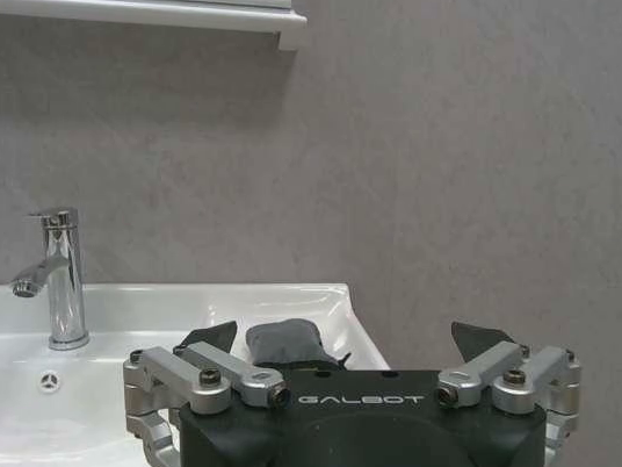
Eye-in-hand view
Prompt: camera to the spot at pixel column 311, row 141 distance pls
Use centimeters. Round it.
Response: 71 centimeters

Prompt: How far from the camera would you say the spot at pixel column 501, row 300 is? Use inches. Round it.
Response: 31 inches

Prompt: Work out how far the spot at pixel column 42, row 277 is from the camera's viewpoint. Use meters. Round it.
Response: 0.54 meters

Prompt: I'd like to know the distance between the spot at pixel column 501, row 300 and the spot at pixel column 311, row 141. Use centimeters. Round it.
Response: 43 centimeters

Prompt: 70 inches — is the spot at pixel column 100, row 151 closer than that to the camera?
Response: yes

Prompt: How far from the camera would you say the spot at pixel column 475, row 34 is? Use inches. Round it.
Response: 28 inches

